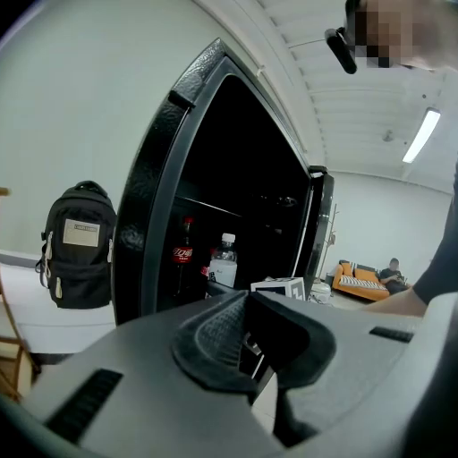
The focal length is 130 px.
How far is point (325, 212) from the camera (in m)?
0.34
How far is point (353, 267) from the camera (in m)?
2.54
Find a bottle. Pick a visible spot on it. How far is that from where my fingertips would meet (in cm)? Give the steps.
Where the fingertips would meet: pixel (258, 288), depth: about 11.0 cm
Bottle: pixel (223, 269), depth: about 28.9 cm
Forward = object depth - fingertip depth = 28.9 - 11.0 = 17.9 cm
Right of the fingertips: about -6.7 cm
Down from the fingertips: about 4.3 cm
Total distance = sqrt(forward^2 + right^2 + down^2) = sqrt(17.9^2 + (-6.7)^2 + 4.3^2) = 19.6 cm
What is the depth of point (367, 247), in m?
2.48
